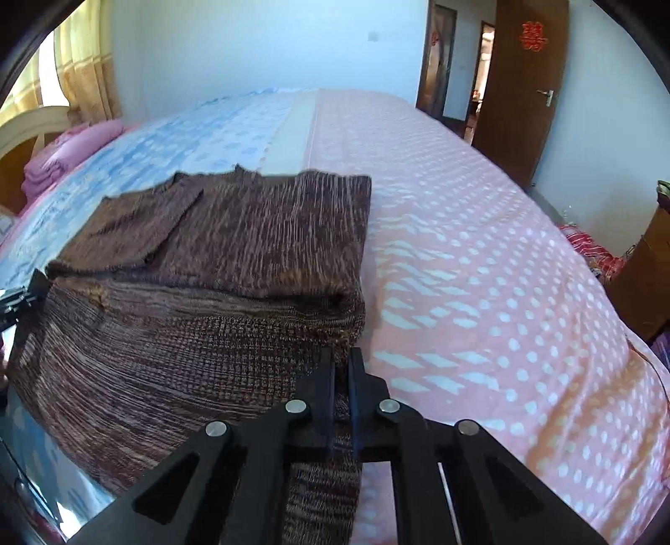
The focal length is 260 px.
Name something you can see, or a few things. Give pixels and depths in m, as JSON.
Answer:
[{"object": "bed", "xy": [481, 251], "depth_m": 0.221}]

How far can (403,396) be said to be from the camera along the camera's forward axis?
0.449 feet

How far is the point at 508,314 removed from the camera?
174mm

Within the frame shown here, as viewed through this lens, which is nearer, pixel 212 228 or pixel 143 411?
pixel 143 411

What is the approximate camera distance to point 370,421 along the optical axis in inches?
2.85

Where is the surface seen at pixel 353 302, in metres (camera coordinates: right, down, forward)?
(0.010, 0.008, 0.166)

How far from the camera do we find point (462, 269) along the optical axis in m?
0.204

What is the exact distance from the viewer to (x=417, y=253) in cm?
21.3

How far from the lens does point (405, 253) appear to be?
0.691 feet

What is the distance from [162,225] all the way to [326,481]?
0.275 m

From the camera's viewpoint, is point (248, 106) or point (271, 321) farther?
point (248, 106)

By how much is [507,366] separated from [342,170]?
0.298 m

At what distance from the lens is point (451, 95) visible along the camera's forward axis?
2743 mm

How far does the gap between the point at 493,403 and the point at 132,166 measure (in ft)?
2.415

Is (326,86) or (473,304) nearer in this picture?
(473,304)

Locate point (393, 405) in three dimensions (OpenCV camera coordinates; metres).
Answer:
(0.018, 0.037, 0.076)

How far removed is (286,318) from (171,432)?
0.106 metres

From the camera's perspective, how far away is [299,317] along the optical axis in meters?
0.162
